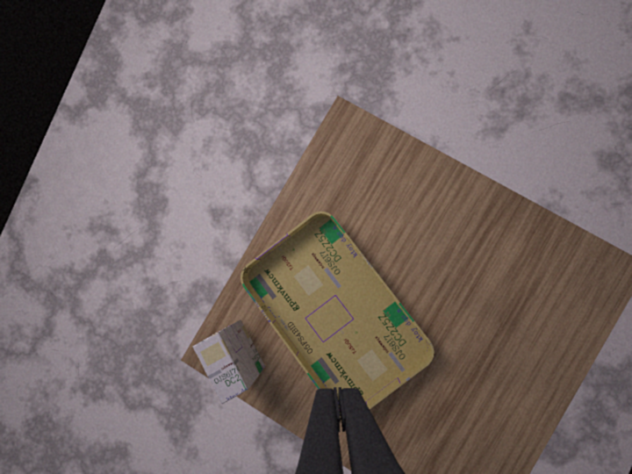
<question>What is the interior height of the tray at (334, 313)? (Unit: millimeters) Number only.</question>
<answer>23</answer>
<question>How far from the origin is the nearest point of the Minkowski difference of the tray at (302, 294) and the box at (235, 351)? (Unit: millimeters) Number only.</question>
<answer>29</answer>
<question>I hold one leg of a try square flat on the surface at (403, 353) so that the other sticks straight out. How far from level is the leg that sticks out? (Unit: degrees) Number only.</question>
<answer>90</answer>
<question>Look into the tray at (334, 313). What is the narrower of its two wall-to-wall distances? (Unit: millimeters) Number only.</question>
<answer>112</answer>
